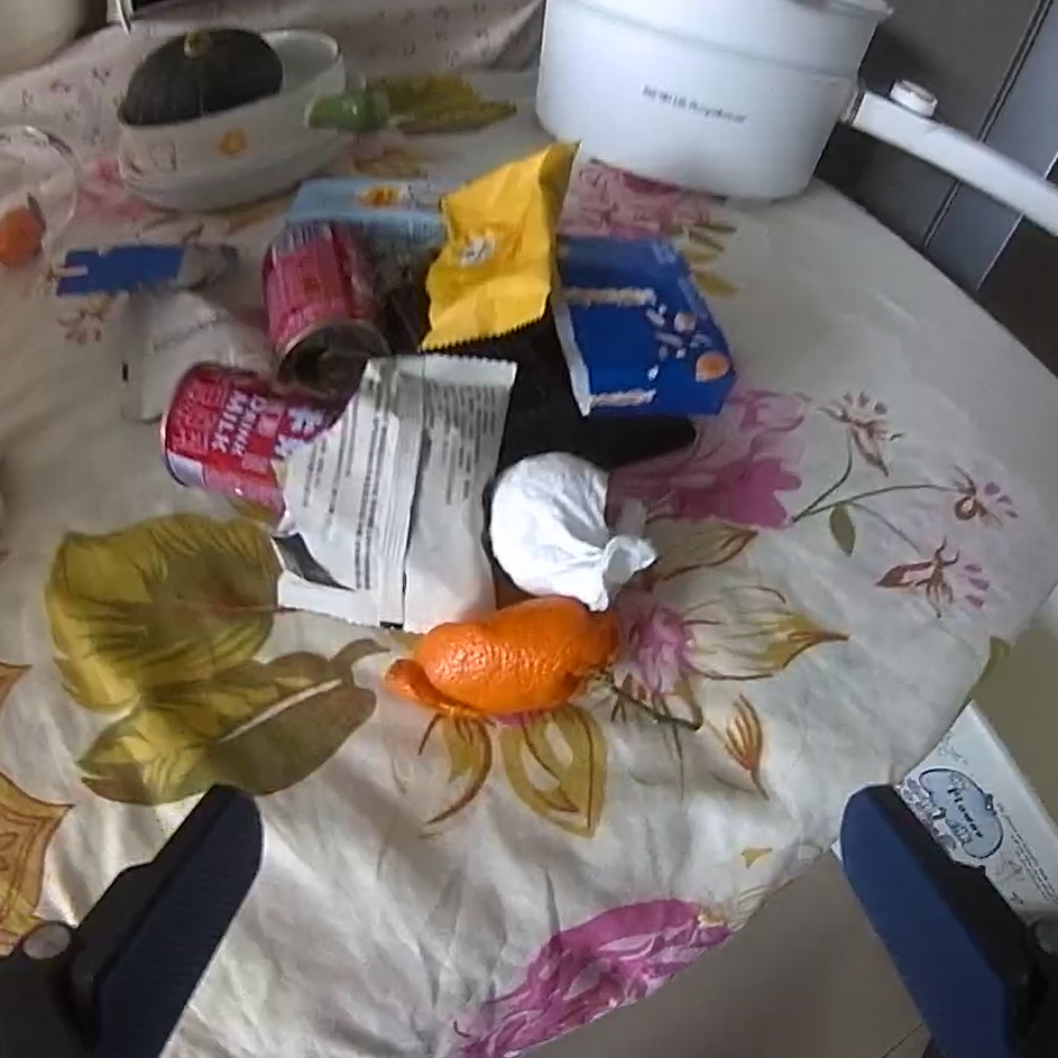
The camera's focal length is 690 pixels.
<question>Taking x as the pixel column, increasing rightward, which object would argmin over x return: the blue pack or the printed wrapper?</question>
<answer>the printed wrapper</answer>
<question>Tap the white wad on its right side, camera view. Does the white wad end up farther or closer, relative to the printed wrapper?</question>
<answer>closer</answer>
